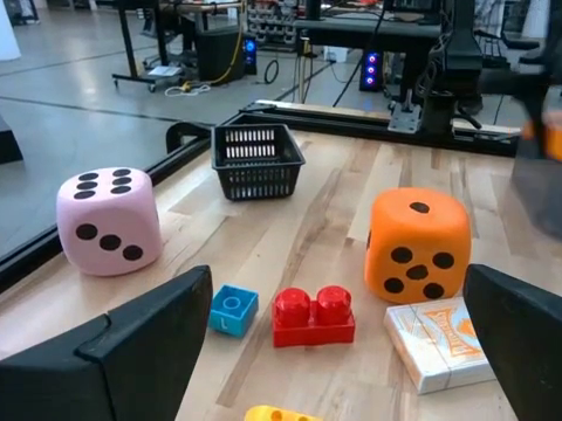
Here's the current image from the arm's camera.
Q: Splitting the picture with one vertical line so the small blue brick at <235, 299> and the pink die at <108, 216> land on different sides, which side gets the small blue brick at <235, 299>: right or left?
A: Right.
Q: If a right-to-left scan line sweeps across the photo, does it pass the gripper before or after the pink die at <108, 216>?
A: Before.
Q: For a loop over y counting up from 0 in top-left-origin pixel coordinates, which is reached first, the small blue brick at <235, 299> or the pink die at <108, 216>?
A: The pink die.
